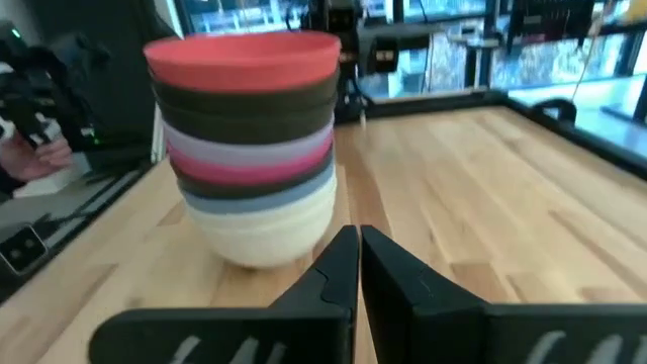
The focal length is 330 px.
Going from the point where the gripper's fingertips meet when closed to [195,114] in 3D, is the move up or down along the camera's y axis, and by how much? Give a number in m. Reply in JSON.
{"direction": "up", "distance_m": 0.064}

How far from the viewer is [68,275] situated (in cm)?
35.6

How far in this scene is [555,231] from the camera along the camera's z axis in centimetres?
33.6

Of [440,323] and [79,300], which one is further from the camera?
[79,300]

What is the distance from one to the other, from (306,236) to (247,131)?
0.116 m

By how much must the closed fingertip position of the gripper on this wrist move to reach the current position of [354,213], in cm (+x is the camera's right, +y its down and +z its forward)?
(2.0, 1.9, 29.5)

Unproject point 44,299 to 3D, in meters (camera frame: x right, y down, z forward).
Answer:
(-0.286, 0.117, 0.326)

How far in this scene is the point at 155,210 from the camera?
46.7 centimetres

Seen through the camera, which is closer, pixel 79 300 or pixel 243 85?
pixel 243 85

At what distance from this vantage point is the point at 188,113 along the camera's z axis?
221 millimetres

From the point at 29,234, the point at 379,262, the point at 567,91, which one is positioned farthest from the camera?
the point at 567,91

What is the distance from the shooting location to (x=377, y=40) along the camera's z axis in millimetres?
521

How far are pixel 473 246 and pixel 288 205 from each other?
0.194 meters

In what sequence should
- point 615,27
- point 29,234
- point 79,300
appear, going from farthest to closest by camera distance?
point 615,27
point 29,234
point 79,300

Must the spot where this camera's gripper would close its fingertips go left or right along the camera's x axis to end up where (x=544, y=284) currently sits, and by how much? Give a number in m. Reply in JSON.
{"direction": "right", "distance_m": 0.174}

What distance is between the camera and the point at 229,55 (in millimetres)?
310

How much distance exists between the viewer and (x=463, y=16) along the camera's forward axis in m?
3.526

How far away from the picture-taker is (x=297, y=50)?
30.4 centimetres

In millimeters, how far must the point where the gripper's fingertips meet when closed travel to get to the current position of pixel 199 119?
160

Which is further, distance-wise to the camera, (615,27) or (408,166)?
(615,27)

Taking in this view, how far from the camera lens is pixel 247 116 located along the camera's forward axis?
0.218m

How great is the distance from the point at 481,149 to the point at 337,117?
0.309m

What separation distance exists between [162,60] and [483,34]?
8.531ft

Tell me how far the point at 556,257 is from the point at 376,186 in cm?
22.2

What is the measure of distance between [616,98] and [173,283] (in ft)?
13.812

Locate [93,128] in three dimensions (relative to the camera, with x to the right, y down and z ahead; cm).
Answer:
(-56.0, -12.8, 77.0)

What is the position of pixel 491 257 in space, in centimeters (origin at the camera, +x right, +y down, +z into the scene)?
(15.6, 7.1, 31.2)
